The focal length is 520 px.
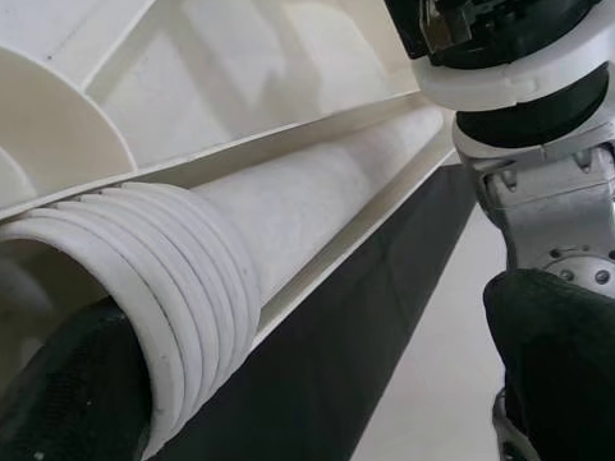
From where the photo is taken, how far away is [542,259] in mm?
211

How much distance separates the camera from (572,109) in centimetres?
16.7

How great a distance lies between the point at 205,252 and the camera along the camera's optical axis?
3.56 inches

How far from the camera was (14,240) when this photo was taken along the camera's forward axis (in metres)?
0.081

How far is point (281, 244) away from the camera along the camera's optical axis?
14.1 cm

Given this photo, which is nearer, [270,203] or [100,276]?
[100,276]

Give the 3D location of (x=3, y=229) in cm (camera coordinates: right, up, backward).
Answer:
(-4.5, 0.0, -7.7)

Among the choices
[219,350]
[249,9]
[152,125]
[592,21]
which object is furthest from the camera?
[249,9]

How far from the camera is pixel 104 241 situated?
0.076 meters

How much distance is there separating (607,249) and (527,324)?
5.60 inches

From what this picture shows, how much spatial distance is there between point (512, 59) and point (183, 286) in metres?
0.115

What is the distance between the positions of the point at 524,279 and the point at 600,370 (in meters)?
0.028

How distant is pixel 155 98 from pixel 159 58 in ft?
0.064

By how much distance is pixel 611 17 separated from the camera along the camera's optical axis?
137mm

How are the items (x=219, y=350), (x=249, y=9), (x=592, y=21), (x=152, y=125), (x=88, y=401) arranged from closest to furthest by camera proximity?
(x=88, y=401) → (x=219, y=350) → (x=592, y=21) → (x=152, y=125) → (x=249, y=9)

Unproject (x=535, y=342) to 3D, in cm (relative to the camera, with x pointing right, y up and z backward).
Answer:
(3.4, -1.7, -7.9)

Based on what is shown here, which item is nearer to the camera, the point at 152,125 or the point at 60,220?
the point at 60,220

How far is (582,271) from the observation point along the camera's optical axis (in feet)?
0.677

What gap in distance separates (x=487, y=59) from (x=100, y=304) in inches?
4.93

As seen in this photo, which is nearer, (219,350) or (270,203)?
(219,350)

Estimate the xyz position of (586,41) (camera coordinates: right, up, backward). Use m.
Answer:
(0.071, 0.048, -0.137)

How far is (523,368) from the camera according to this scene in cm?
8.2
